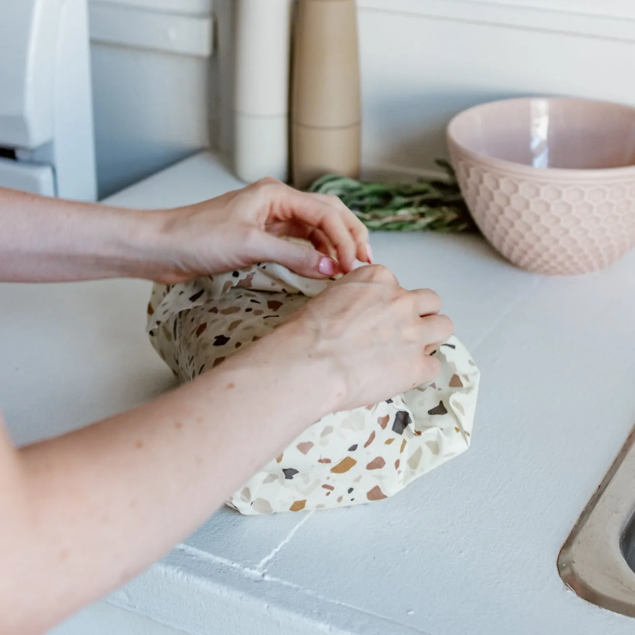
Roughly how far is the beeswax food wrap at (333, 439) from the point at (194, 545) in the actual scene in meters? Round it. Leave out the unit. 0.12
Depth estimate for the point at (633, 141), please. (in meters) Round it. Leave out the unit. 1.25
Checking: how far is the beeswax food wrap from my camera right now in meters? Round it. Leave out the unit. 0.89
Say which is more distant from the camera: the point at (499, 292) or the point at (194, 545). point at (499, 292)
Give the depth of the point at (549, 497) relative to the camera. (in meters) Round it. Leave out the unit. 0.93
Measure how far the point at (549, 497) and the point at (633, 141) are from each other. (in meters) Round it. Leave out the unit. 0.45
